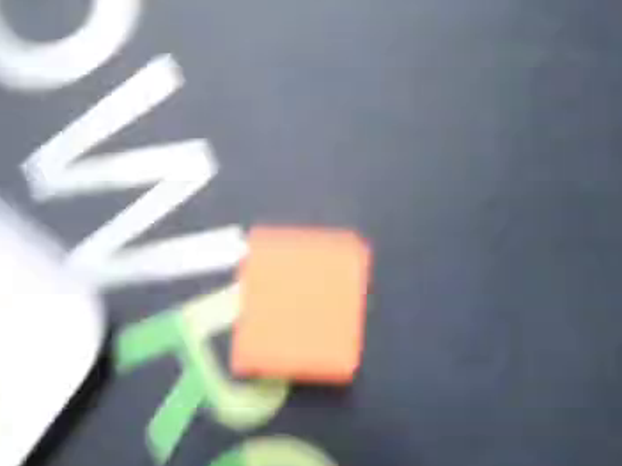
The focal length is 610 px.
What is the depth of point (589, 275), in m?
0.143
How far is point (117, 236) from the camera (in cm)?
14.8
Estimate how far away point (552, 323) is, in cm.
14.4
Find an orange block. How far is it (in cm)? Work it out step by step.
Pixel: (303, 277)
Edge pixels: (241, 298), (363, 310)
Size in pixels = sqrt((363 - 241)^2 + (310 - 298)^2) = 123 px
Physical size ≈ 2.5 cm
Depth = focal length * physical size / size in pixels = 610 * 2.5 / 123 = 12.4 cm
